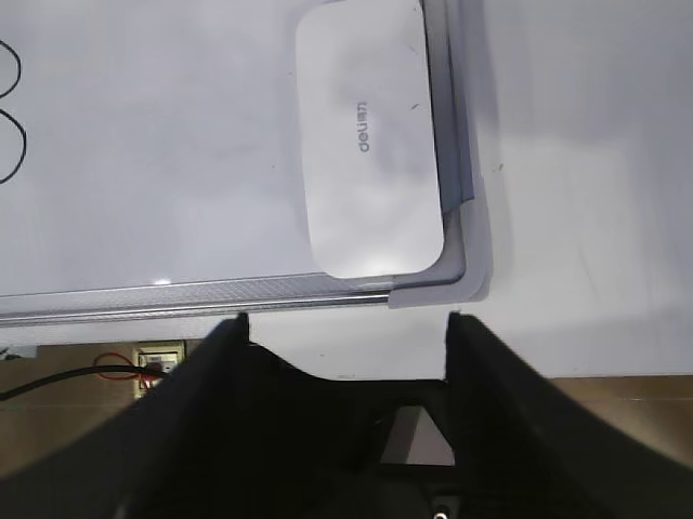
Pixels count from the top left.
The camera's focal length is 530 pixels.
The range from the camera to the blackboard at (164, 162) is thirty-one centimetres.
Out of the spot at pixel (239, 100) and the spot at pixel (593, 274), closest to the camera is the spot at pixel (593, 274).
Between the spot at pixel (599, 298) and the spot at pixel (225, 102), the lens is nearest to the spot at pixel (599, 298).
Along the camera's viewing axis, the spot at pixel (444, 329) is twenty-seven centimetres out.
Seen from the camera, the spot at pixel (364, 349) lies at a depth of twenty-eight centimetres.
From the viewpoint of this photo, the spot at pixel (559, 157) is twenty-seven centimetres away.
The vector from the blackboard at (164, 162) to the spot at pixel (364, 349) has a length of sixteen centimetres.
